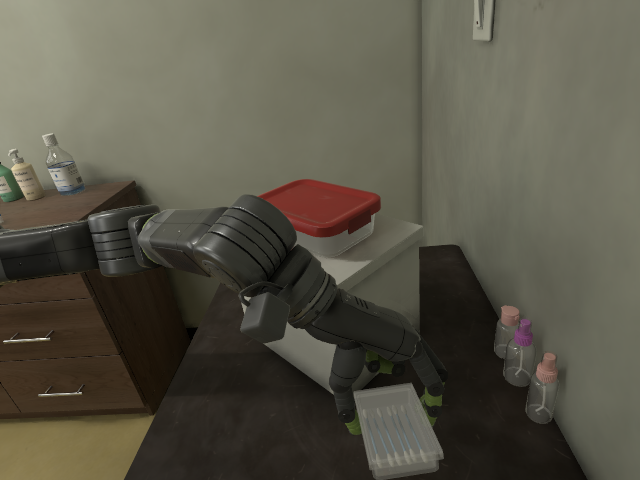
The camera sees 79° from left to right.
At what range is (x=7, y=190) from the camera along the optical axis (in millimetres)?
1431

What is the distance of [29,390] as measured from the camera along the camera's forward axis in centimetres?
145.6

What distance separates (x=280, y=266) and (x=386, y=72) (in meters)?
1.142

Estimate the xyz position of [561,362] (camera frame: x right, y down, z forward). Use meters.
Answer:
(0.319, 0.162, 0.514)

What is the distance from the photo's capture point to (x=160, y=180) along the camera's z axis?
151.6 centimetres

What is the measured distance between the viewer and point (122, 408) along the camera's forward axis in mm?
1526

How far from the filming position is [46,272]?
1.840 ft

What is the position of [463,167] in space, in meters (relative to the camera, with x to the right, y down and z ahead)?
(0.330, -0.167, 0.896)

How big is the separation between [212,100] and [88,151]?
0.536m

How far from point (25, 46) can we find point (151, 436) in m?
1.402

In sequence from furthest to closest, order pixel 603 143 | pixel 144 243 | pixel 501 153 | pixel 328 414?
pixel 501 153 → pixel 328 414 → pixel 144 243 → pixel 603 143

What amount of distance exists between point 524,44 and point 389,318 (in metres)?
0.446

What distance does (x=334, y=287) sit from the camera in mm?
352

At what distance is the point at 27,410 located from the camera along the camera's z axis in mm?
1511

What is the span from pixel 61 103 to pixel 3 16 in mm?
292

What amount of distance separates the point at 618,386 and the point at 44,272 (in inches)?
28.71

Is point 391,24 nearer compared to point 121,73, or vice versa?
point 391,24

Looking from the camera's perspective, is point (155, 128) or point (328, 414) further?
point (155, 128)

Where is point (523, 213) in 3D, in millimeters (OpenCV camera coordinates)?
(310, -40, 592)

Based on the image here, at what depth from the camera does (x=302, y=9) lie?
1.222 m

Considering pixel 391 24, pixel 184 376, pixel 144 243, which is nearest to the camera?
pixel 144 243

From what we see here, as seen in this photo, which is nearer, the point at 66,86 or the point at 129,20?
the point at 129,20

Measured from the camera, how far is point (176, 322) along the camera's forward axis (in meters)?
1.762
